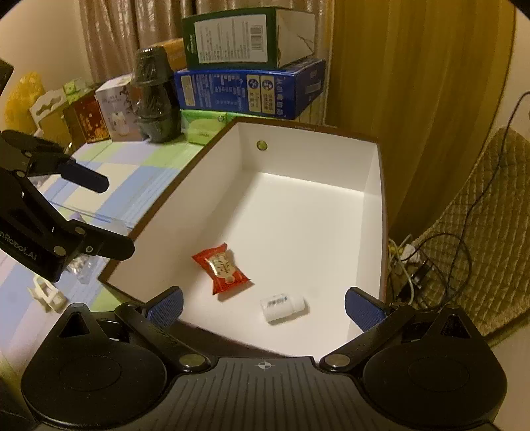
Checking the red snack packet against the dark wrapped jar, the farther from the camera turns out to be the dark wrapped jar.
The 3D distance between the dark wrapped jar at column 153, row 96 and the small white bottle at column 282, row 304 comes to 54 centimeters.
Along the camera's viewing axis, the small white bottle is 27 centimeters out.
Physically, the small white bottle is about 5 centimeters in length.
